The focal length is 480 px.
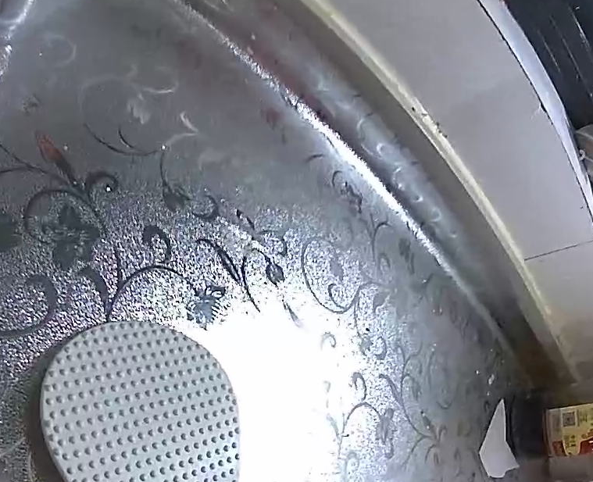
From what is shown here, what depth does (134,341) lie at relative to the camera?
0.463ft

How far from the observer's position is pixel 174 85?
0.201 m

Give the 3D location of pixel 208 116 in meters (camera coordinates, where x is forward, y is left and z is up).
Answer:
(0.209, 0.037, 0.057)

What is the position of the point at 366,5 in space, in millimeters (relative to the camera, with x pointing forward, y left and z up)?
(229, -40, 125)

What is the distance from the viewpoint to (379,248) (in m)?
0.278

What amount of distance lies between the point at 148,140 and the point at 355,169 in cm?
14.3

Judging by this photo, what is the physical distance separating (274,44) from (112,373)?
188 mm

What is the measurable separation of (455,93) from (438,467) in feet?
0.722

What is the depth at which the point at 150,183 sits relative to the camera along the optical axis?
17.3 cm

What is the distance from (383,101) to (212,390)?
18.6 cm

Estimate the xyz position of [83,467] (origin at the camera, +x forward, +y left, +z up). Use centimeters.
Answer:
(10.8, 5.6, -5.8)

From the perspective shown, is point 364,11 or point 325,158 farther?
point 325,158

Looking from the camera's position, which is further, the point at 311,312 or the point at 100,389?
the point at 311,312

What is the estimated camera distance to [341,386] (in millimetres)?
214

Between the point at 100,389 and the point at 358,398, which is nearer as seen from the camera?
the point at 100,389

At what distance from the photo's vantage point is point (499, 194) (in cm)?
30.8

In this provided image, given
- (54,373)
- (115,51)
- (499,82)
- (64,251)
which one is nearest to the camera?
(54,373)

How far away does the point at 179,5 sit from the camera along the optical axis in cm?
22.2

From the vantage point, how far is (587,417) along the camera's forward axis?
12.86 inches

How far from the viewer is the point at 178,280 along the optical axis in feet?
0.550

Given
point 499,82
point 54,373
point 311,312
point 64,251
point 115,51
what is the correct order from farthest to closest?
point 499,82 → point 311,312 → point 115,51 → point 64,251 → point 54,373

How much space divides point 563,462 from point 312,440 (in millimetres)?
398
